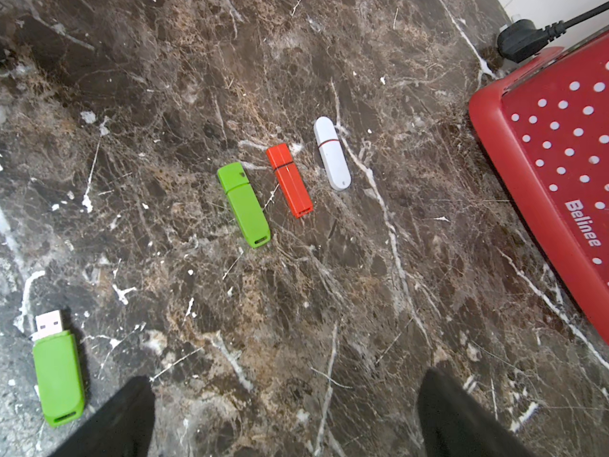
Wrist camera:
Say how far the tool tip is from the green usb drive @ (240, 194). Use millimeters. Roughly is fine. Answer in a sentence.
The fingertips are 152 mm from the green usb drive @ (240, 194).

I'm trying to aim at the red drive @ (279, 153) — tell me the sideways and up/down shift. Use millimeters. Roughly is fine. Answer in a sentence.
Move the gripper 10 mm to the left and 12 mm up.

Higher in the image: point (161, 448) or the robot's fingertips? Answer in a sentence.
In the image, the robot's fingertips appear higher than point (161, 448).

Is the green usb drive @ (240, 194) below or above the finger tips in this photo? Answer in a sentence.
In the photo, the green usb drive @ (240, 194) is above the finger tips.

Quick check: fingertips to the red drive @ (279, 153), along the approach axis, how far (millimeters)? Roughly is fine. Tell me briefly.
178 mm forward.

